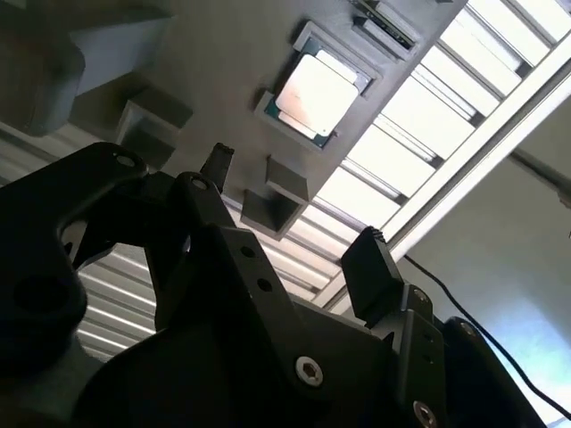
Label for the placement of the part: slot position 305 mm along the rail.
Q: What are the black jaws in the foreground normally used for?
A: Grasping and holding objects
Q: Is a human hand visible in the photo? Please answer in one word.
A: No
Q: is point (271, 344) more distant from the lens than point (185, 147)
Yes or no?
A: no
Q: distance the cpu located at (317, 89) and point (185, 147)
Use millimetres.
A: 102 millimetres
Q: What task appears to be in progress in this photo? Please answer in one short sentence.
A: A robotic gripper appears to be positioned to handle a square chip-like part on a grey fixture.
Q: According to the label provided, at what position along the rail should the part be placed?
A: 305 mm
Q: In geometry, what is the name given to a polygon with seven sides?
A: A heptagon
